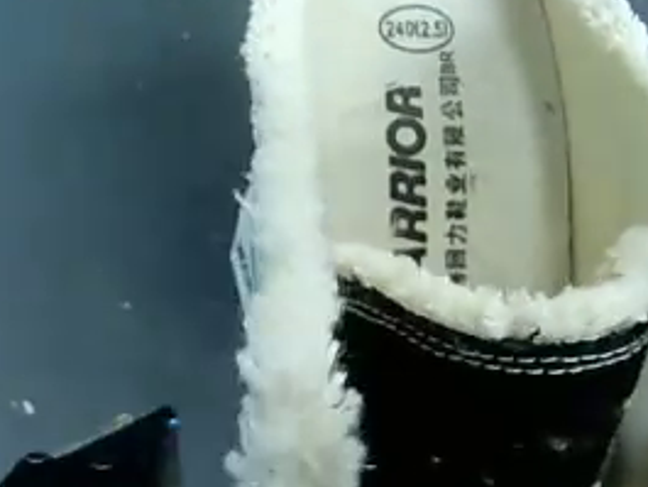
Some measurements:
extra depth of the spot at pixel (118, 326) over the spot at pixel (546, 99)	3.5 centimetres
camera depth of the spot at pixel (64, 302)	14.3 centimetres
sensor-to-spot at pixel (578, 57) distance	9.5 centimetres
